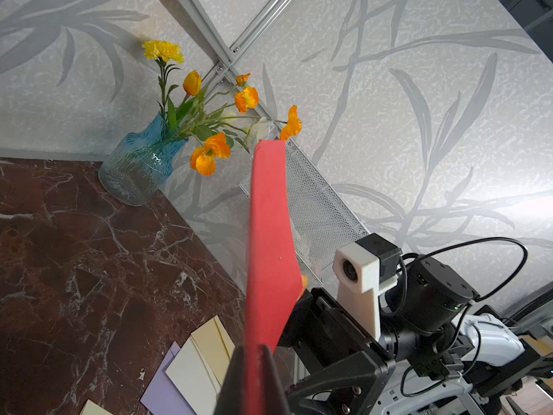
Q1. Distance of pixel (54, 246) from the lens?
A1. Approx. 363 mm

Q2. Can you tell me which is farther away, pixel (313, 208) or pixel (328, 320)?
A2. Pixel (313, 208)

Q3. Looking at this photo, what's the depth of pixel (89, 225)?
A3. Approx. 442 mm

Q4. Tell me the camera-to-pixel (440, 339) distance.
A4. Approx. 307 mm

